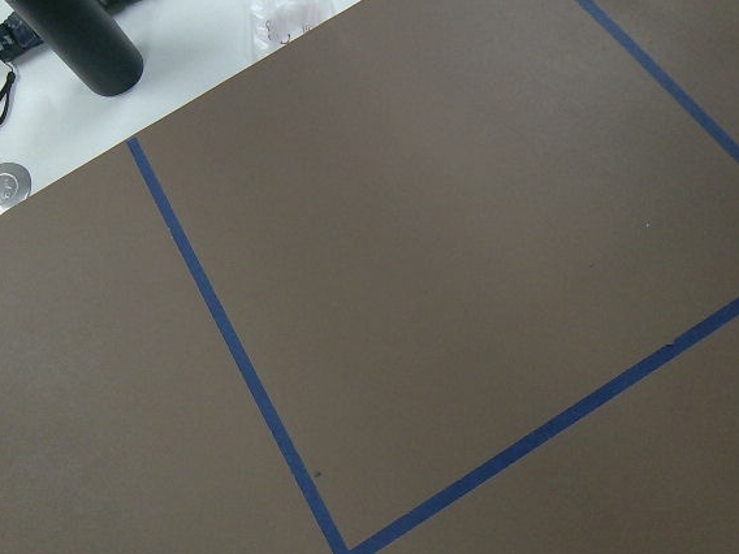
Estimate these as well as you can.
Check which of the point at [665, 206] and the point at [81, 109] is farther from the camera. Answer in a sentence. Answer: Comparing how far the point at [665, 206] and the point at [81, 109] are from the camera, the farther is the point at [81, 109].
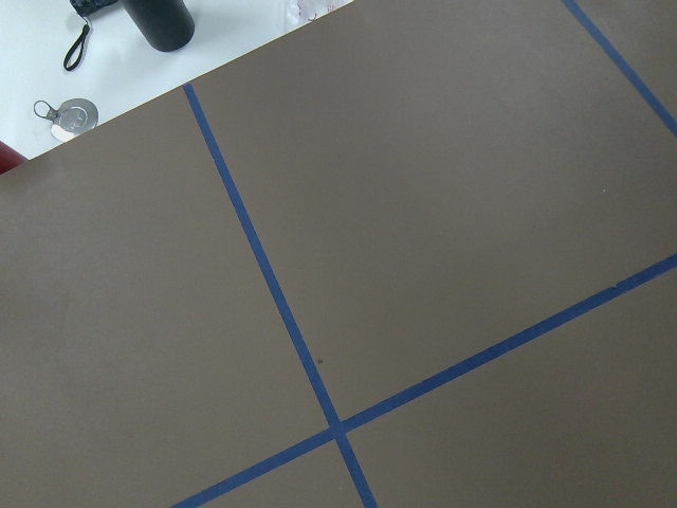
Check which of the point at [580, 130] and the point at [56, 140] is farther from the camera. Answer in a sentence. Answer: Comparing how far the point at [580, 130] and the point at [56, 140] are from the camera, the farther is the point at [56, 140].
